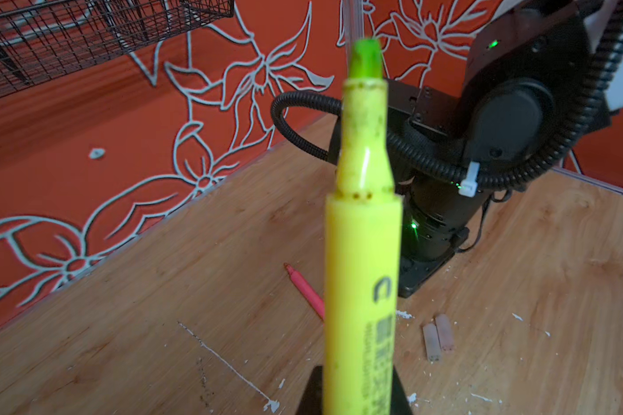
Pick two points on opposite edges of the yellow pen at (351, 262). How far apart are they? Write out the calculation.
Actual size ≈ 1.4 cm
Edge pixels: (325, 262), (398, 264)
Size in pixels = √((398 - 325)² + (264 - 262)²) = 73 px
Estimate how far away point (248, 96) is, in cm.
59.9
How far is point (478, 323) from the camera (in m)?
0.363
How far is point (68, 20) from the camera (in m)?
0.366
